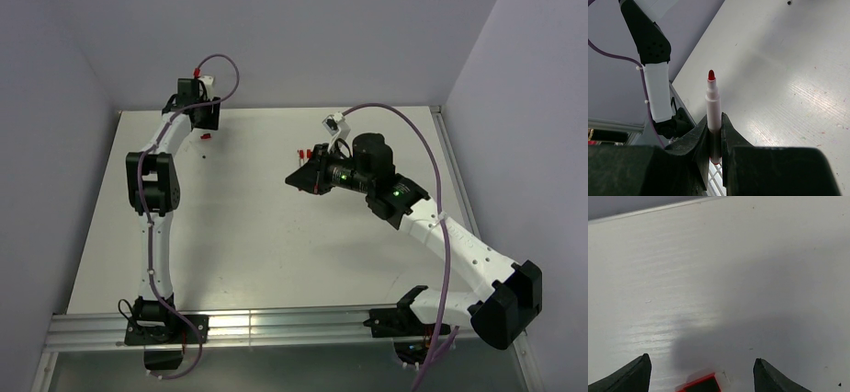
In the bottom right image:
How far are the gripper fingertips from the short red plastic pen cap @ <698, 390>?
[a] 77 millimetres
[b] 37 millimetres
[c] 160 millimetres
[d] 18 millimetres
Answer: [b] 37 millimetres
